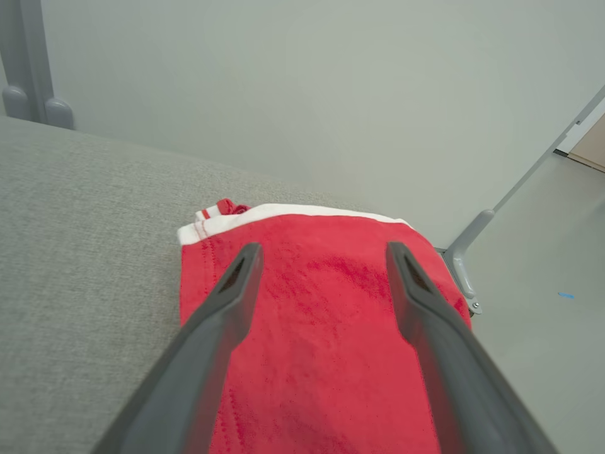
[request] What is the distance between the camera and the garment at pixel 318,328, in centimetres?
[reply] 14.7
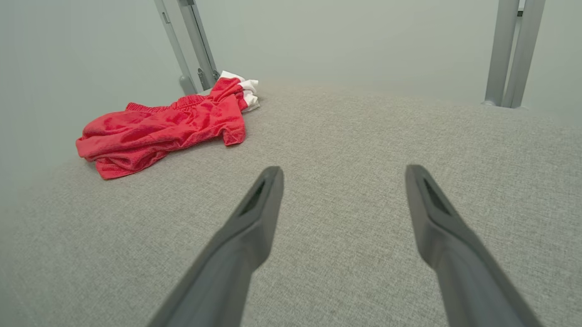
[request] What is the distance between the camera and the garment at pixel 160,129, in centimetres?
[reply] 41.4
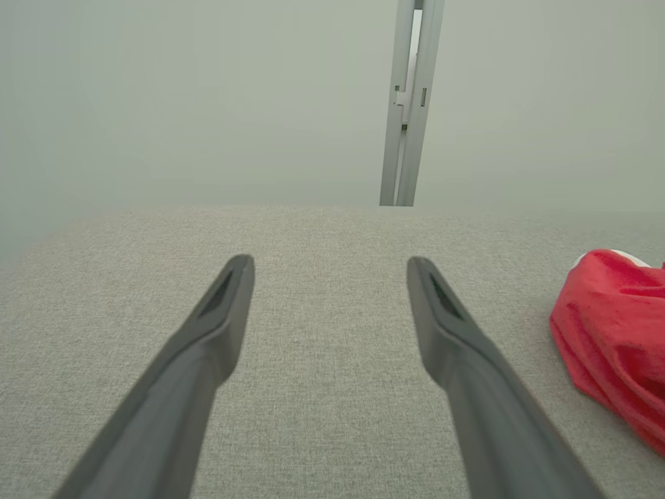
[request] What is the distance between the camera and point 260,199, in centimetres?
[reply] 86.4
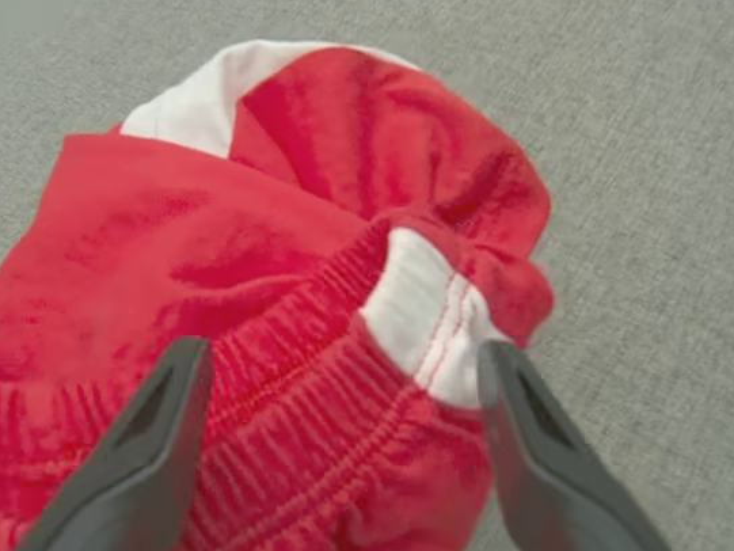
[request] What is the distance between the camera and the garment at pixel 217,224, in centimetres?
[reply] 14.7
